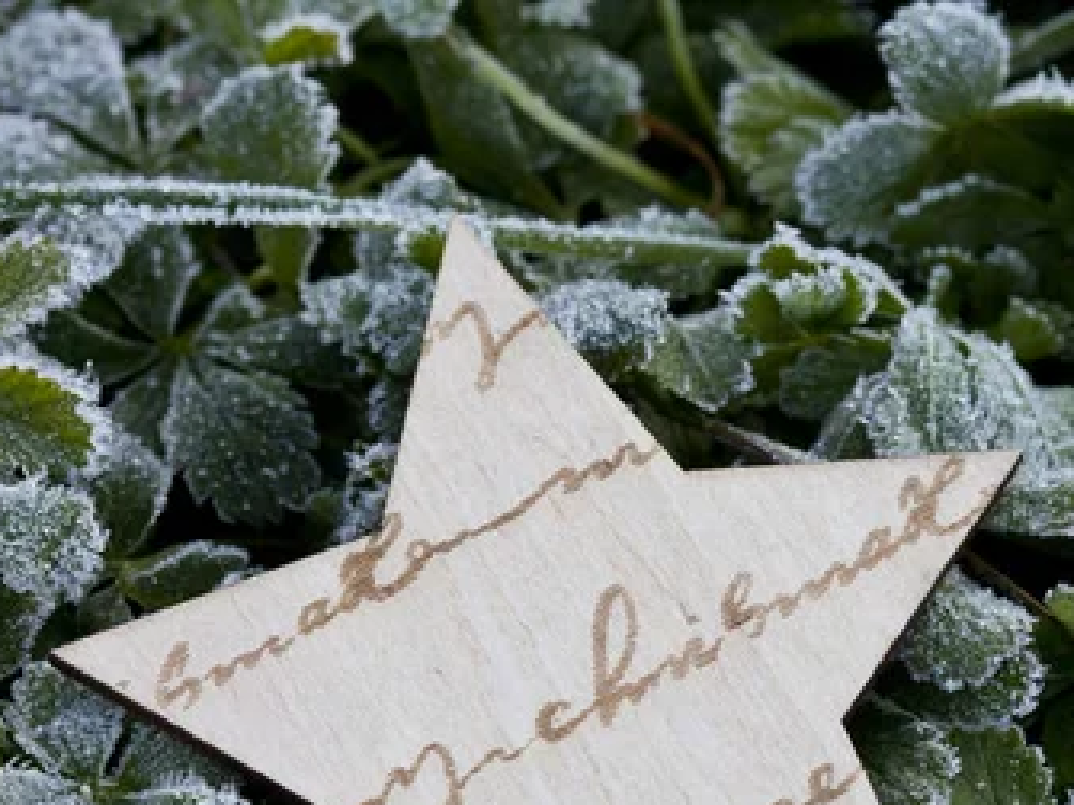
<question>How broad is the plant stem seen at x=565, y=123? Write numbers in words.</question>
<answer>Two millimetres</answer>
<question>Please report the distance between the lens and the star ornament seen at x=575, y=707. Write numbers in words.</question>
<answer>Two hundred fifty-eight millimetres</answer>
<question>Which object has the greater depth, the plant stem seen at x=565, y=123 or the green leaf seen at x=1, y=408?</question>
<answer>The plant stem</answer>
